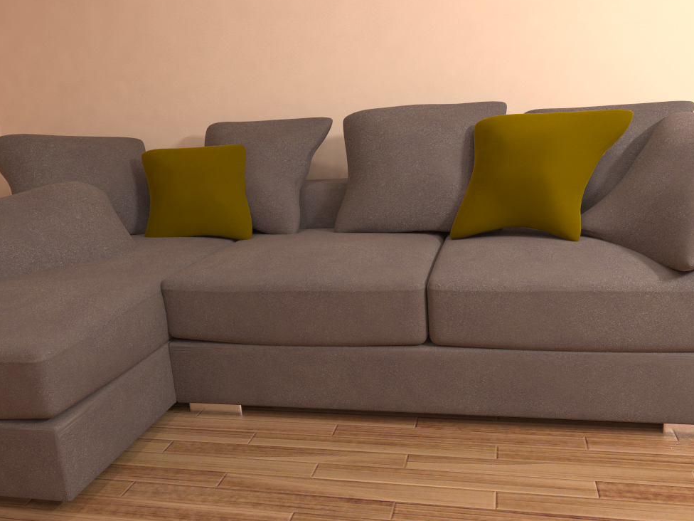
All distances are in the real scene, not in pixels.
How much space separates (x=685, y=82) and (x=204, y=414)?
8.92 feet

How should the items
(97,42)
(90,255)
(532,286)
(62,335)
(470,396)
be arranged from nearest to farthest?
(62,335), (532,286), (470,396), (90,255), (97,42)

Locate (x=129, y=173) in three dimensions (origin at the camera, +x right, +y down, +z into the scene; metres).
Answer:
(-1.13, -0.45, 3.26)

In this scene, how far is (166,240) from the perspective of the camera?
2.97 meters

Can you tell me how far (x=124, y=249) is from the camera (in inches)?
107

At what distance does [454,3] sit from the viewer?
10.6 feet

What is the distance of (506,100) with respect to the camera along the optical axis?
3.28 m

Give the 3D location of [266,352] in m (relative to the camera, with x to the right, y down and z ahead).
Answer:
(-0.30, 0.34, 2.33)

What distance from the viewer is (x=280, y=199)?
3.05 m

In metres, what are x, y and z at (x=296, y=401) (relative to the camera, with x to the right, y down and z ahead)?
(-0.19, 0.52, 2.35)

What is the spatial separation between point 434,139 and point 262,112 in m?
1.24

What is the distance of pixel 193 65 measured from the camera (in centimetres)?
363

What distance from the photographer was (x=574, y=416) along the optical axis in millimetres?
2113

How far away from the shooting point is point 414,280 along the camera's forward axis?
214 centimetres

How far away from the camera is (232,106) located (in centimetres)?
363

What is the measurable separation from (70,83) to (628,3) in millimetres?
3144

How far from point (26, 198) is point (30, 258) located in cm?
33

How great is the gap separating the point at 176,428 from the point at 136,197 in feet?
4.49

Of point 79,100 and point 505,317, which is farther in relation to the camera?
point 79,100

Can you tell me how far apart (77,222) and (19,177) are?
62 cm

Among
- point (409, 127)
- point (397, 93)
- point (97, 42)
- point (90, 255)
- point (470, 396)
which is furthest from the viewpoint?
point (97, 42)

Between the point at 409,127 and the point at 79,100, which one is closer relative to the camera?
the point at 409,127

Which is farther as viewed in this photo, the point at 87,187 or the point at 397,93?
the point at 397,93
